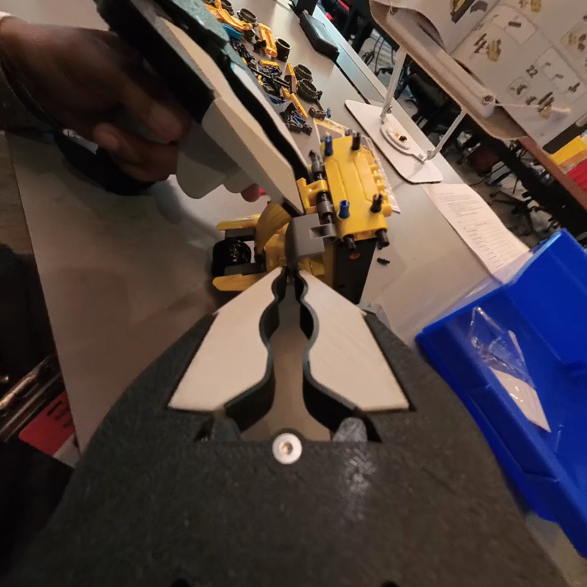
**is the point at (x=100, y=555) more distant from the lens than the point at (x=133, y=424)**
no

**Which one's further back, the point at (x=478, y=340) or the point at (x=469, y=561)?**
the point at (x=478, y=340)

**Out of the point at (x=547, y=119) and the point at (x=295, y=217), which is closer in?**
the point at (x=295, y=217)

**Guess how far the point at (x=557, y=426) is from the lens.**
~300 millimetres

